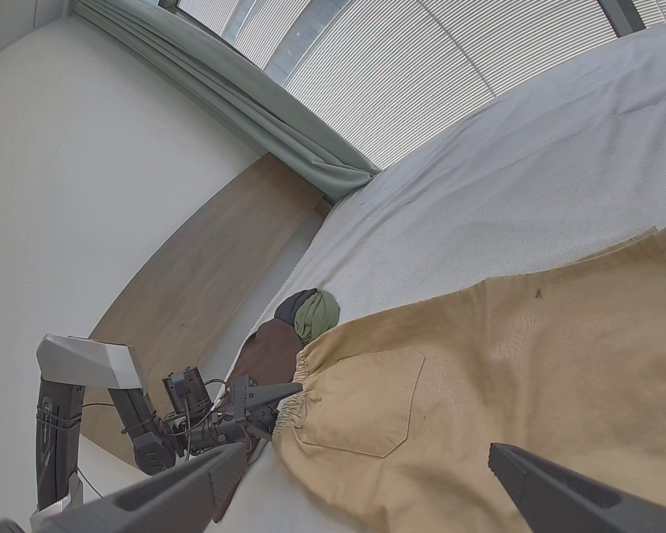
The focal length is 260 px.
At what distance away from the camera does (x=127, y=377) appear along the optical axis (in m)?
0.296

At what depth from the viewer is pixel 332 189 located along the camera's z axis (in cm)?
136.9

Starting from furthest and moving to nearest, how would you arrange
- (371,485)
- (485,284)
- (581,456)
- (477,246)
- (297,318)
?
(297,318), (477,246), (485,284), (371,485), (581,456)

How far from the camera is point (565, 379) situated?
13.1 cm

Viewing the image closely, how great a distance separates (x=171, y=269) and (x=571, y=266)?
1.129m

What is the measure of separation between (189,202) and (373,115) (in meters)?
0.915

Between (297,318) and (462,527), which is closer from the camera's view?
(462,527)

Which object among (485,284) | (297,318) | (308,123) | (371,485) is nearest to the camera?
(371,485)

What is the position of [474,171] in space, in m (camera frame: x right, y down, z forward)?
(0.281, -0.205, 0.488)

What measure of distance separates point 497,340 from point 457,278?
0.419 ft

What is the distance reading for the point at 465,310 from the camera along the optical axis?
0.229 meters

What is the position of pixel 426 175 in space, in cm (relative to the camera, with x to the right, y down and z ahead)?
(25.2, -25.8, 69.6)

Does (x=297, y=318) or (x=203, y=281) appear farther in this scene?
(x=203, y=281)

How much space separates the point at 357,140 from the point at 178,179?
2.816ft

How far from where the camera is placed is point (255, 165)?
134.2cm

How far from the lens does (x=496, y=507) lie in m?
0.101

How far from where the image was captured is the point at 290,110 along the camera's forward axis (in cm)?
119.7

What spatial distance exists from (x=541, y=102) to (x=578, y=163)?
1.271 feet

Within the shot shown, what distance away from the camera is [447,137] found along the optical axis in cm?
84.8

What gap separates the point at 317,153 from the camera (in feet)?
4.240

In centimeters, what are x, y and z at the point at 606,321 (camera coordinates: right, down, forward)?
(20.3, 3.1, 13.1)

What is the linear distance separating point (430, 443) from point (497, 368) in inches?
3.32

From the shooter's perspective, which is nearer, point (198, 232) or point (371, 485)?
point (371, 485)
